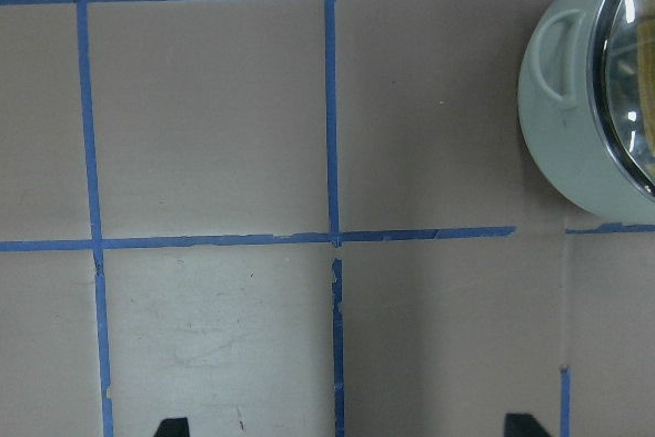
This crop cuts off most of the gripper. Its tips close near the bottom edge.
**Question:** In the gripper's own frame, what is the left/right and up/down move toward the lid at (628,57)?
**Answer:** Right: 22.7 centimeters / up: 17.0 centimeters

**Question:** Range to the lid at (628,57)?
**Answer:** 37.6 centimeters

